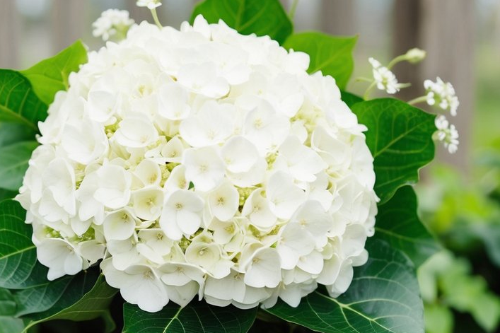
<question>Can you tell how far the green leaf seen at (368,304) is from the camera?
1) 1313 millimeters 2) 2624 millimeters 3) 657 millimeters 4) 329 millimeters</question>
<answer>3)</answer>
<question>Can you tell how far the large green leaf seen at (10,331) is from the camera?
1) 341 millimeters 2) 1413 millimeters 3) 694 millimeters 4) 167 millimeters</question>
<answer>3)</answer>
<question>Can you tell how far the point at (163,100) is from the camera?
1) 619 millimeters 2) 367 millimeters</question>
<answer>1)</answer>
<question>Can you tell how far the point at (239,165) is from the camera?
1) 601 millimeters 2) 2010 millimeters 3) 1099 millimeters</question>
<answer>1)</answer>
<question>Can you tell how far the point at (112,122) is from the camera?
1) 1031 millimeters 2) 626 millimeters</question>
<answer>2)</answer>
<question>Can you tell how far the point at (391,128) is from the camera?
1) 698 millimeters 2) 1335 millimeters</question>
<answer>1)</answer>
